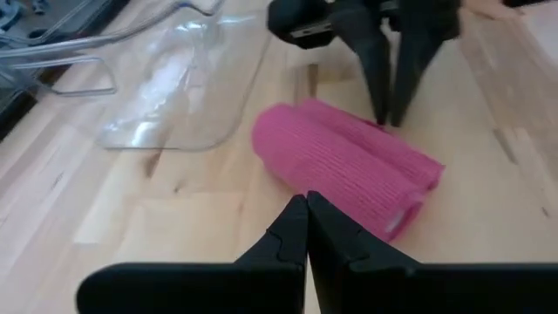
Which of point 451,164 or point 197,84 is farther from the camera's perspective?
point 197,84

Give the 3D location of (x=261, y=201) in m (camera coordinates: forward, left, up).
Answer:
(0.194, 0.013, -0.028)

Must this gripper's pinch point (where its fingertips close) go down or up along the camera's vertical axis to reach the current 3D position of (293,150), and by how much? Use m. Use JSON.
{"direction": "up", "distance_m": 0.024}

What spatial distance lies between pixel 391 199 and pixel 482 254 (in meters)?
0.059

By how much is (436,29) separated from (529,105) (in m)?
0.084

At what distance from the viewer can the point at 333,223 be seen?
77mm

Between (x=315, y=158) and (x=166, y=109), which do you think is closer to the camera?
(x=315, y=158)

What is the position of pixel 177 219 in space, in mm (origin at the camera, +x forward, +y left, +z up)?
(201, 74, -42)

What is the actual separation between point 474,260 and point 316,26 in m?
0.195

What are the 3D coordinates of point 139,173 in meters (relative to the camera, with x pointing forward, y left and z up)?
(0.239, 0.121, -0.011)

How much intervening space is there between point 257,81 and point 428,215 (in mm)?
194

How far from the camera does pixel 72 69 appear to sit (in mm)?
405

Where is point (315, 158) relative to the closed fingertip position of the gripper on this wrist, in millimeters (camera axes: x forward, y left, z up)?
(48, -9, 20)

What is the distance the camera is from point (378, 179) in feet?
0.468

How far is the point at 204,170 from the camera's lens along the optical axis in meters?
0.223

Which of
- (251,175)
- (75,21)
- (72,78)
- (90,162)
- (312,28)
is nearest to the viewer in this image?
(251,175)

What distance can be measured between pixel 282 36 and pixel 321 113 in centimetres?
9.6

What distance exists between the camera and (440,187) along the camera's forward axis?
169mm

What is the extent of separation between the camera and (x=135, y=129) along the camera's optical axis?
278mm

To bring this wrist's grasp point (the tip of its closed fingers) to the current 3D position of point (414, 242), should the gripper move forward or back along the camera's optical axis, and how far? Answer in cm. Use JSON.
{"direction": "forward", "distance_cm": 4.5}

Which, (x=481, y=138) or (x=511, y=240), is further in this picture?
(x=481, y=138)

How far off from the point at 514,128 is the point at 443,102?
1.85 inches

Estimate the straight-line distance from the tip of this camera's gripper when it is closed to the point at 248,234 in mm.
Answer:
82

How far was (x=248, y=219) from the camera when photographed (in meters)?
0.187

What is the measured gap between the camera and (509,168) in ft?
0.547

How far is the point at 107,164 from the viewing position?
256 millimetres

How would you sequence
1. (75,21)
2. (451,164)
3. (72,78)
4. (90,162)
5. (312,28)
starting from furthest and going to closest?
(75,21) > (72,78) > (90,162) > (312,28) > (451,164)
